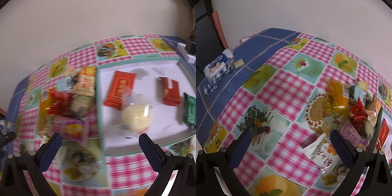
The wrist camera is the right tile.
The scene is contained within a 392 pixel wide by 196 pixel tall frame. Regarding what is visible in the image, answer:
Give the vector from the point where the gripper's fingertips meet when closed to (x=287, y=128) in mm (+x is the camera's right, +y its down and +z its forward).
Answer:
(-8, 26, 76)

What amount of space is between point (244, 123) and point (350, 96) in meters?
0.30

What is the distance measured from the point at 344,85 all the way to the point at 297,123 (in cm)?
15.5

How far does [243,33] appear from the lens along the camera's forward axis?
0.62 m

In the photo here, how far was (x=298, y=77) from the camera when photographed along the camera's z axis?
27.2cm

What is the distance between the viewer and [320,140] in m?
0.18

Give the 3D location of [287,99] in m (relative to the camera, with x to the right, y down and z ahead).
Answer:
(-0.018, 0.003, 0.238)

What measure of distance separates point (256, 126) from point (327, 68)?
287mm

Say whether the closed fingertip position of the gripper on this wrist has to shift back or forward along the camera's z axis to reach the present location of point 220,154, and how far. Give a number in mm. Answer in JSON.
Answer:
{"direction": "back", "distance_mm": 80}

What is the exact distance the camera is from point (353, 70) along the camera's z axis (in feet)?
0.99

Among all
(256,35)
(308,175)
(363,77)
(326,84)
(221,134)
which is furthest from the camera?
(256,35)

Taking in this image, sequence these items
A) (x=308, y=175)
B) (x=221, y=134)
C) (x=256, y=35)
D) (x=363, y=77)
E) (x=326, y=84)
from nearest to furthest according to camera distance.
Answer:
(x=308, y=175) → (x=221, y=134) → (x=326, y=84) → (x=363, y=77) → (x=256, y=35)

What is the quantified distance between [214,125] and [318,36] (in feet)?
1.88

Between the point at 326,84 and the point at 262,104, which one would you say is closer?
the point at 262,104

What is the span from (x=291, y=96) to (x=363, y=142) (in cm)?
22.2

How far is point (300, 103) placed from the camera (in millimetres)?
234

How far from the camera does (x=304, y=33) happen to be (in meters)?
0.41

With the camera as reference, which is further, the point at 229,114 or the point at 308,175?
the point at 229,114

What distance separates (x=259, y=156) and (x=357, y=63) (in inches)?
18.89

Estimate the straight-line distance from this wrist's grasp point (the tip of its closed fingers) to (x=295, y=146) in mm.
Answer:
87

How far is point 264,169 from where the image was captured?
0.506 feet

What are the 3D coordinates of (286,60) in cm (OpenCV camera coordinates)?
(-2.7, -13.4, 30.7)

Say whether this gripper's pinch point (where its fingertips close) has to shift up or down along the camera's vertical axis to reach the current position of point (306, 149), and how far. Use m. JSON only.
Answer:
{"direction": "down", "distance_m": 0.063}

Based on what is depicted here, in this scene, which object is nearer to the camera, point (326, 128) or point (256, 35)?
point (326, 128)

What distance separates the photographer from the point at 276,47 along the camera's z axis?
346 millimetres

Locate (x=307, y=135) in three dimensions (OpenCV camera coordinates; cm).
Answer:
(3.1, 8.5, 19.8)

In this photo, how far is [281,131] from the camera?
0.20 metres
